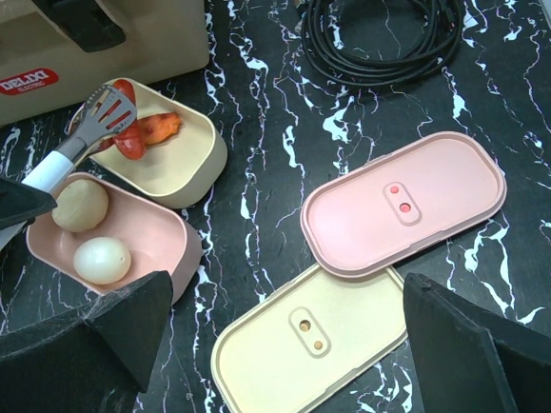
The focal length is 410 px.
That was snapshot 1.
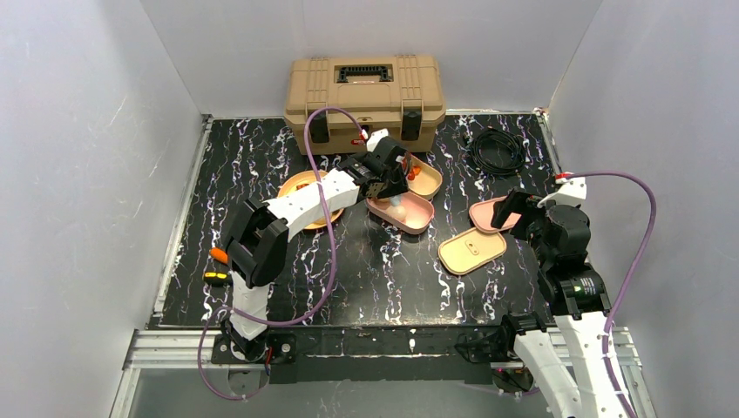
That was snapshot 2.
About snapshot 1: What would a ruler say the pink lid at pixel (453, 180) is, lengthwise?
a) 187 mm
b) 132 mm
a
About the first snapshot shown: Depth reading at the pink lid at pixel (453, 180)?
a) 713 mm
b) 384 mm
b
